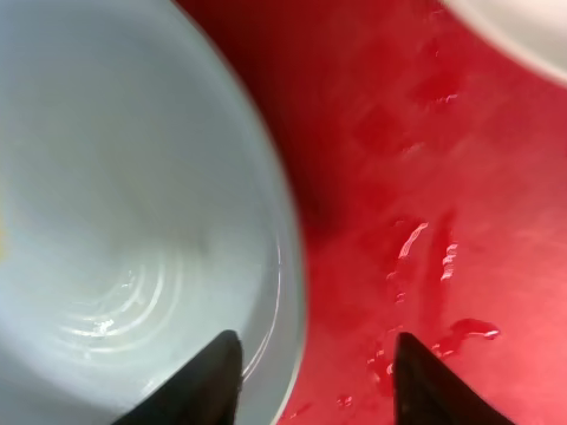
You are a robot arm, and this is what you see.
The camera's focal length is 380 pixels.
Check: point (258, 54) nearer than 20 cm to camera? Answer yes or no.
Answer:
Yes
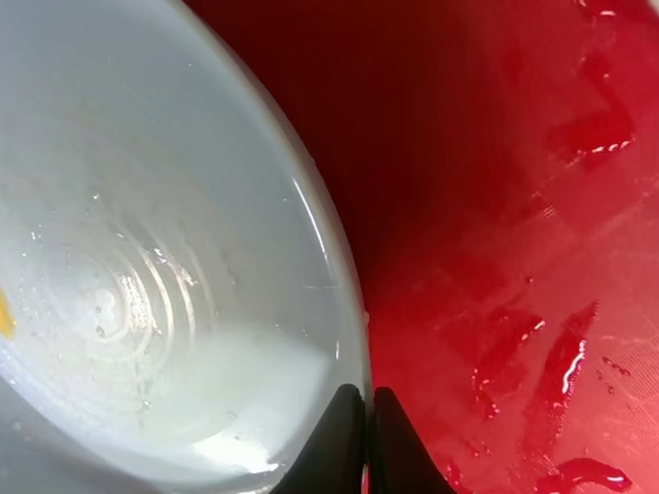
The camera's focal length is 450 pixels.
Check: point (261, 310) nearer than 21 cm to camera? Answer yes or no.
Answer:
Yes
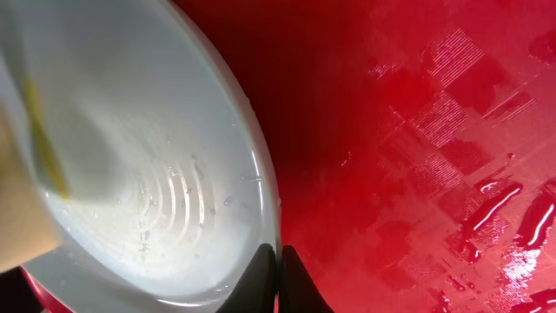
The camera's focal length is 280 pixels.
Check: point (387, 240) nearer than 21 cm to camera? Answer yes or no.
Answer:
Yes
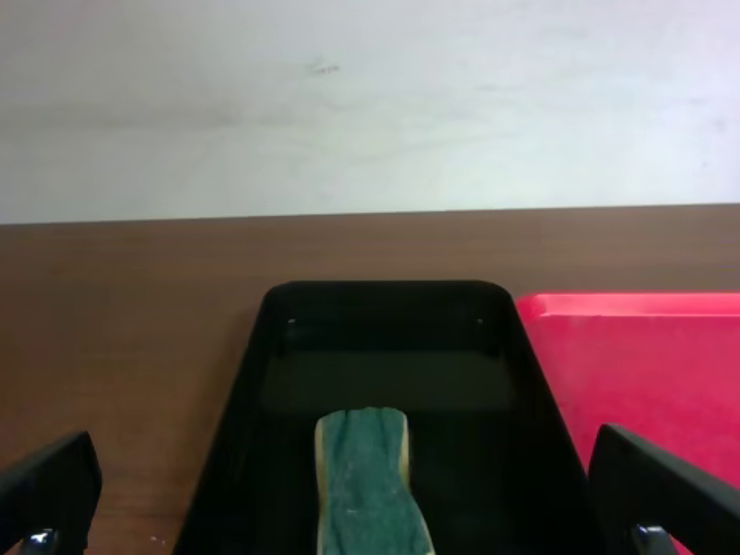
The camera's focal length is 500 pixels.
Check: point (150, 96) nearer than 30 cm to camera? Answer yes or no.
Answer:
No
